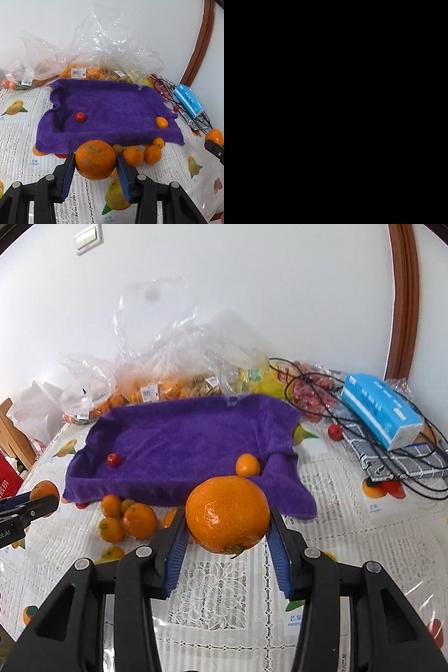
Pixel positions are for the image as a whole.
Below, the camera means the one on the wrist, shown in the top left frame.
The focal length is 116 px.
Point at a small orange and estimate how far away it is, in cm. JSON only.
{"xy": [162, 122], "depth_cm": 28.2}
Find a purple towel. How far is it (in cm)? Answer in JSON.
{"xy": [108, 112], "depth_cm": 30.7}
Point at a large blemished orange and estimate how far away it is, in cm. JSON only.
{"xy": [95, 159], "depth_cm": 10.1}
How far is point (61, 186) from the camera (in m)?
0.070
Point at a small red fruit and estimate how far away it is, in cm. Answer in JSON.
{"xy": [80, 117], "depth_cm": 26.0}
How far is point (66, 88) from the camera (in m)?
0.329
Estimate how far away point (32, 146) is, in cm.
21.6
